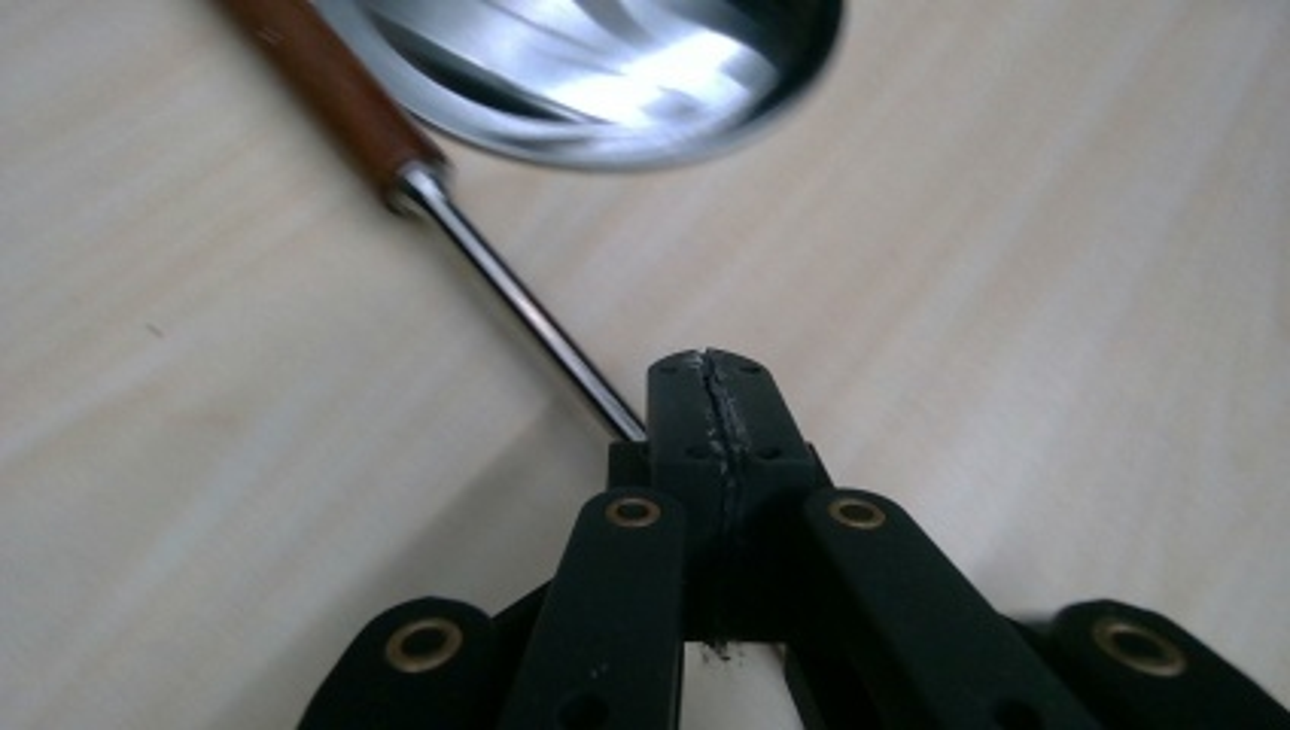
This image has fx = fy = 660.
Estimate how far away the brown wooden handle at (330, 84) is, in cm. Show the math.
True span ≈ 1.5 cm
Edges: (310, 102), (358, 60)
Span in pixels = √((358 - 310)² + (102 - 60)²) = 64 px
Distance from the camera = focal length × true span / span in pixels = 660 × 1.5 / 64 = 15.5 cm
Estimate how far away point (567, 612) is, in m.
0.057
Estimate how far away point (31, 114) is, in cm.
14.7
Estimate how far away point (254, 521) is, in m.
0.123
